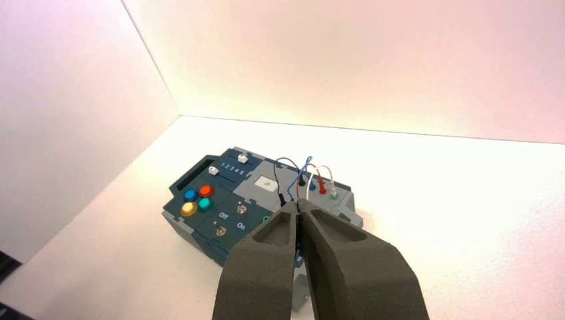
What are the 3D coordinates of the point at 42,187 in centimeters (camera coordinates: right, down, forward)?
(-57.7, 7.1, 67.8)

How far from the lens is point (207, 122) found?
95.9cm

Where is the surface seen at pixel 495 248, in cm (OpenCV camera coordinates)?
(33.9, 14.3, 44.4)

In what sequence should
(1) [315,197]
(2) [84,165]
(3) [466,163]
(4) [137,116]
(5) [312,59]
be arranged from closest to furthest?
(1) [315,197]
(3) [466,163]
(5) [312,59]
(2) [84,165]
(4) [137,116]

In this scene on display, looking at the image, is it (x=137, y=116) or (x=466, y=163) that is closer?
(x=466, y=163)

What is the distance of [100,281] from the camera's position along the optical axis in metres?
0.58

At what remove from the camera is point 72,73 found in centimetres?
71.2

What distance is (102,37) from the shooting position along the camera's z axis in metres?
0.77

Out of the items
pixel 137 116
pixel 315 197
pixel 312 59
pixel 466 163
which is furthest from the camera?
pixel 137 116

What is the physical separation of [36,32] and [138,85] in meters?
0.28

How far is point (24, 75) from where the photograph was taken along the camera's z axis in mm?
625

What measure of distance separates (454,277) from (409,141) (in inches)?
12.69

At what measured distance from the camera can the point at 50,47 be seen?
26.13 inches

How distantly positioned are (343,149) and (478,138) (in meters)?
0.29

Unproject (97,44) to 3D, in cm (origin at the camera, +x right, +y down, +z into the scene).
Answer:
(-49.7, -30.9, 76.0)

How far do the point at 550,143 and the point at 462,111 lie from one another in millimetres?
175

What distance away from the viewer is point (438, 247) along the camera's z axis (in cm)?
46.9

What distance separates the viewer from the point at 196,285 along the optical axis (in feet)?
1.71

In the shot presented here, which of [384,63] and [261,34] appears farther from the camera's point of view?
[261,34]

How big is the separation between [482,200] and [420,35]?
1.075 feet

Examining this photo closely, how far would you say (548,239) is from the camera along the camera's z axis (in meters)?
0.44

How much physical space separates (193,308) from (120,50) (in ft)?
2.41

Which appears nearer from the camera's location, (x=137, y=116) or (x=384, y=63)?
(x=384, y=63)
